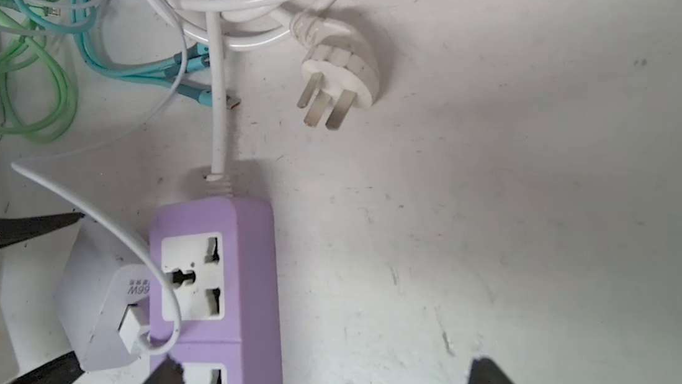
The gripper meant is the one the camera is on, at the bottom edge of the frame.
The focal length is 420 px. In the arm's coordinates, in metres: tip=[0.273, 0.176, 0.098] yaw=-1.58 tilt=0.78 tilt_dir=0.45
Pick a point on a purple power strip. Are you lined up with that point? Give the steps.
Purple power strip: pixel (252, 290)
Where the gripper would land, going straight down: (409, 313)
Offset right in the image ≈ -0.064 m
Offset up in the image ≈ 0.007 m
Image right, in the arm's axes = (cos(yaw), sin(yaw)) = (cos(-1.58), sin(-1.58)) = (-0.009, -1.000)
Image up, in the arm's axes = (-sin(yaw), cos(yaw)) = (1.000, -0.009)
Move = offset right · image right + offset up · image up = -0.064 · (-0.009, -1.000) + 0.007 · (1.000, -0.009) = (0.008, 0.064) m
Target = tip + move = (0.273, 0.176) + (0.008, 0.064) = (0.281, 0.240) m
Length of the move = √(0.008² + 0.064²) = 0.064 m
Lined up (within 0.02 m)? 0.064 ≥ 0.02, so no
